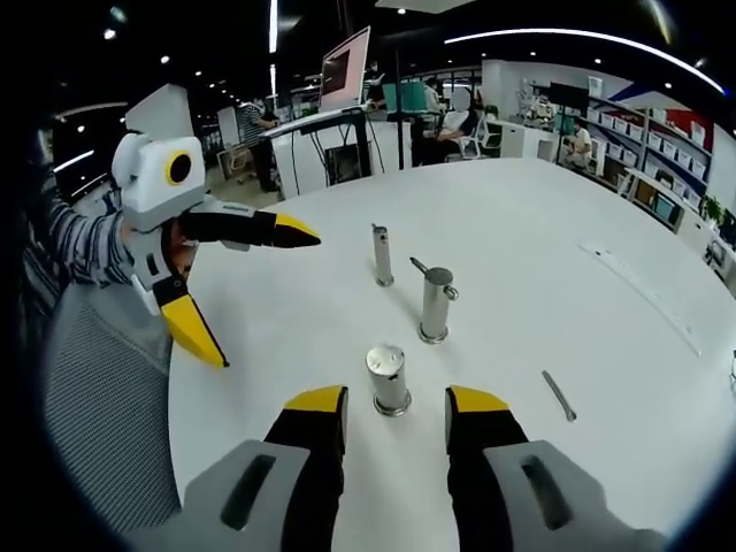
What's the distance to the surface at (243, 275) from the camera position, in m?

about 0.285 m

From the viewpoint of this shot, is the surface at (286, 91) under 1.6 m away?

no

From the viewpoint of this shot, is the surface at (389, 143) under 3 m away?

yes

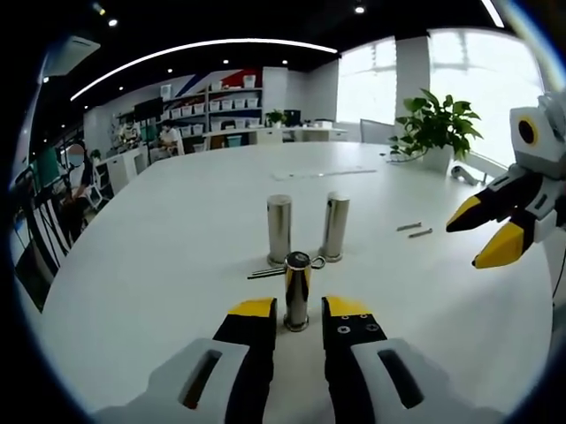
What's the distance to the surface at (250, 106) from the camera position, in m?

about 4.401 m

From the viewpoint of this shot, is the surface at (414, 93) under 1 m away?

no

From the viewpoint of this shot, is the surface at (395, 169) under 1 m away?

yes

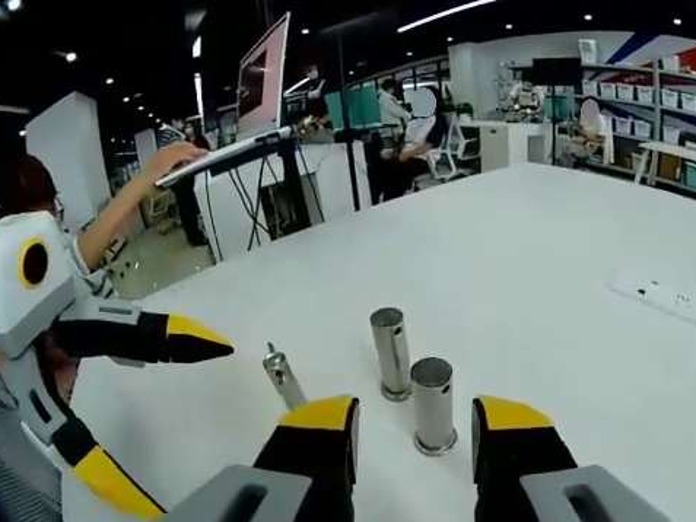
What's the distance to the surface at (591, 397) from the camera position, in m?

about 0.142 m

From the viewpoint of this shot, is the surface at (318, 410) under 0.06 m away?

no

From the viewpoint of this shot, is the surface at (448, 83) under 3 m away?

no

